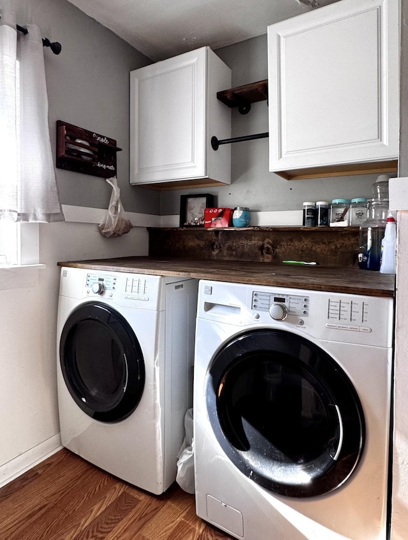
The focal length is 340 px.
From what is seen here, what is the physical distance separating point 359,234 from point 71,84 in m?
1.70

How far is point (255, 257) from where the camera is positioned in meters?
2.00

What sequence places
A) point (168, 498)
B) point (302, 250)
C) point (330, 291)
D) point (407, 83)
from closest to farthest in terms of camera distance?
point (407, 83) → point (330, 291) → point (168, 498) → point (302, 250)

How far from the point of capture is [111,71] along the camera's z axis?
2.05 meters

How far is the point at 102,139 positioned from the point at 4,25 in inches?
25.3

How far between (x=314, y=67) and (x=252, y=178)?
680 mm

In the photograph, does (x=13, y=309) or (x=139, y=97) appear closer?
(x=13, y=309)

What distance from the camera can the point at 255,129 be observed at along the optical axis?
6.77 ft

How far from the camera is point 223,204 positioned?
2.20 metres

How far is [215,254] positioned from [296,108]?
0.92m

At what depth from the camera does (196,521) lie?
53.6 inches

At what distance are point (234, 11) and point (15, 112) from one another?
1252 millimetres

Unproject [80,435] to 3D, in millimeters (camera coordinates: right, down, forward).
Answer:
(-615, 826, 1691)

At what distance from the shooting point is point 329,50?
5.00ft

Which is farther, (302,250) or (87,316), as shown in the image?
(302,250)

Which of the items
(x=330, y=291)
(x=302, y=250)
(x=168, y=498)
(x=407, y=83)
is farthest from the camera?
(x=302, y=250)

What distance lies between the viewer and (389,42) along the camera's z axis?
1.41 m

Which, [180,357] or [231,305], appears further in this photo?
[180,357]

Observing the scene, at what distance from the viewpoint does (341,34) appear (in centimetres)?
150

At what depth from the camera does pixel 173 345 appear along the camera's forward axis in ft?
4.83

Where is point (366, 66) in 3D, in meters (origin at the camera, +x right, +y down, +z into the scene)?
(0.70, -0.87, 1.46)

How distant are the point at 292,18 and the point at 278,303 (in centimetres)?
138

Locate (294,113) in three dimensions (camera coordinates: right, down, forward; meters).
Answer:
(0.43, -0.74, 1.61)
